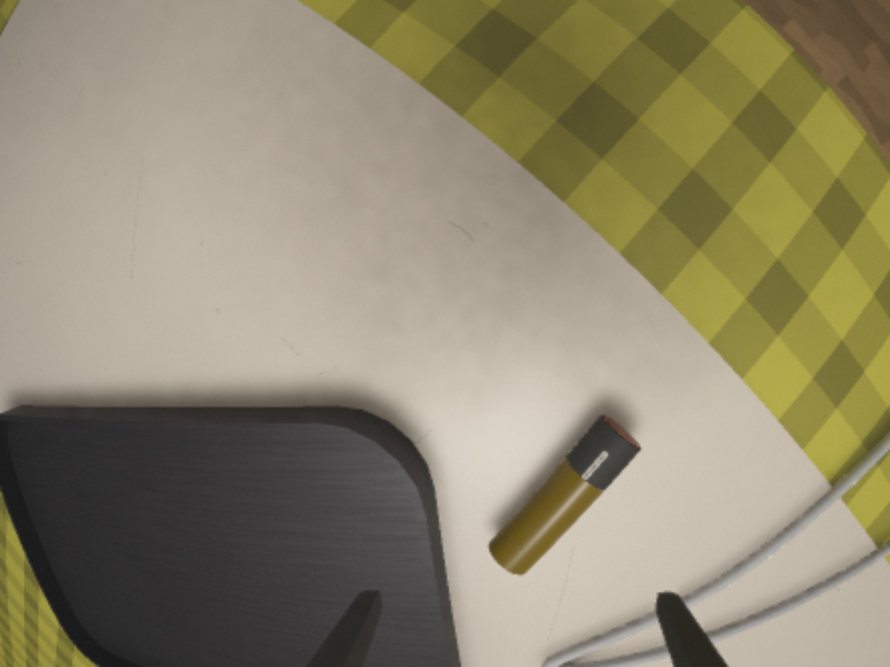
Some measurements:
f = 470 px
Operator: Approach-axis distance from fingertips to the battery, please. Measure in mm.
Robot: 48 mm
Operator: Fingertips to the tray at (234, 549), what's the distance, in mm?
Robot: 122 mm
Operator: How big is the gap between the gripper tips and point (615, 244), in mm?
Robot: 90 mm
